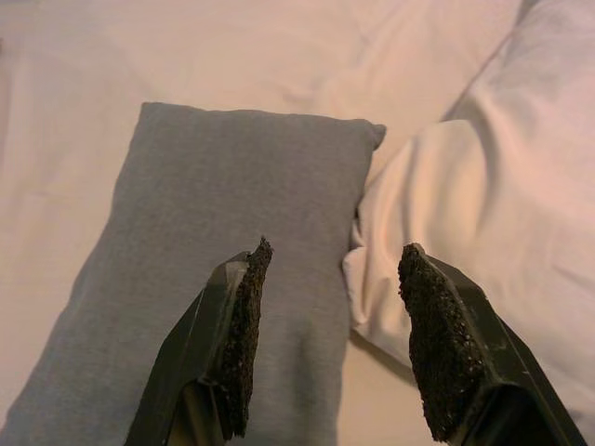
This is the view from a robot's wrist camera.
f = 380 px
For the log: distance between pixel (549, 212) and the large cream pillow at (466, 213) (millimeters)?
51 millimeters or so.
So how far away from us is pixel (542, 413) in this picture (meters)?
Approximately 0.06 meters.
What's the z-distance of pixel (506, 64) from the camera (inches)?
It's roughly 14 inches from the lens.
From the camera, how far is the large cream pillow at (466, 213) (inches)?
It's 11 inches away.
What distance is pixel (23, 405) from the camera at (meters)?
The camera is 0.25 meters from pixel (23, 405).
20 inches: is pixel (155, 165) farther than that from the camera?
No
